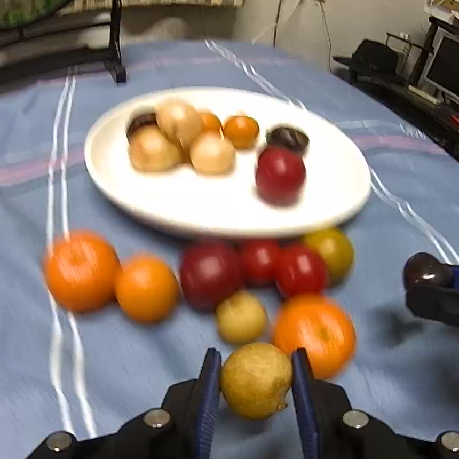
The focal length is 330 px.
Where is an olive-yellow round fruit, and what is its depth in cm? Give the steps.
Location: (241, 316)
Endpoints: (219, 333), (262, 305)
Size in the image = √((262 − 219)² + (333 − 305)²) = 51 px
Actual size ≈ 2.7 cm
Depth = focal length × actual size / size in the image = 330 × 2.7 / 51 = 17.5 cm
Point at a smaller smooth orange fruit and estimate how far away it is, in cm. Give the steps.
Location: (146, 289)
Endpoints: (147, 254), (147, 323)
Size in the image = 323 − 254 = 69 px
Actual size ≈ 3.7 cm
Depth = focal length × actual size / size in the image = 330 × 3.7 / 69 = 17.7 cm
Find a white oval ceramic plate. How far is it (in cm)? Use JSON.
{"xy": [179, 200], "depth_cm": 24.8}
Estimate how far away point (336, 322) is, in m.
0.16
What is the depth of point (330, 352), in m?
0.15
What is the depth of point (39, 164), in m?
0.26
